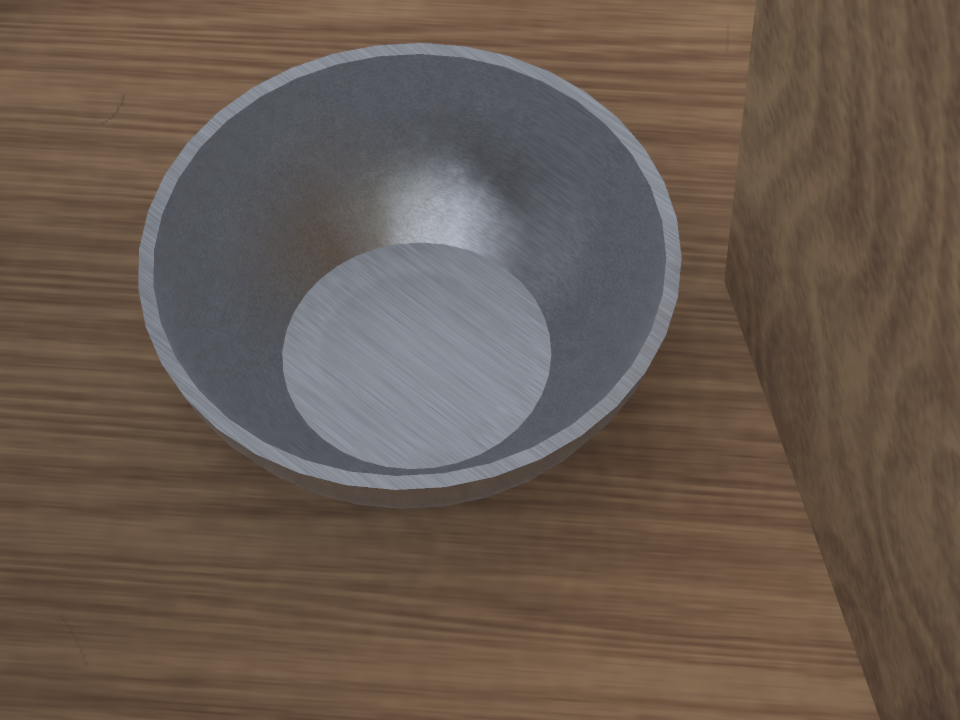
1. What distance separates the bowl at pixel x=410, y=273 from the camera (centimeters)? A rough figure will do.
54 centimeters.
2. Depth of the spot at pixel x=388, y=211 from the viewer (centimeters)? A rough figure will do.
54 centimeters.
3. I want to know how far the spot at pixel x=415, y=39 is from the camera. Answer in centimeters. A rough figure will do.
58 centimeters.
